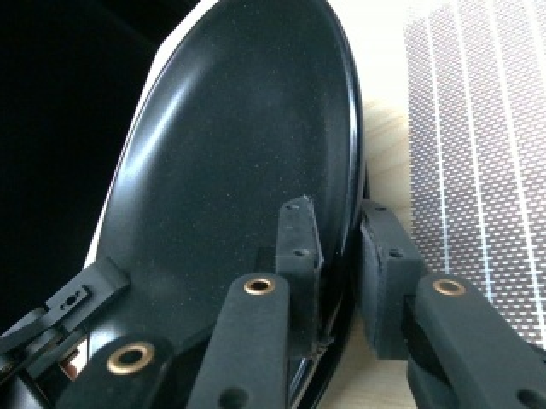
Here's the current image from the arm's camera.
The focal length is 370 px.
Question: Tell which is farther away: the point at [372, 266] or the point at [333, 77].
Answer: the point at [333, 77]

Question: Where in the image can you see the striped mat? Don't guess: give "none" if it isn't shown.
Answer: [536, 171]

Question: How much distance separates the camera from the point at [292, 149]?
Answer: 162 mm

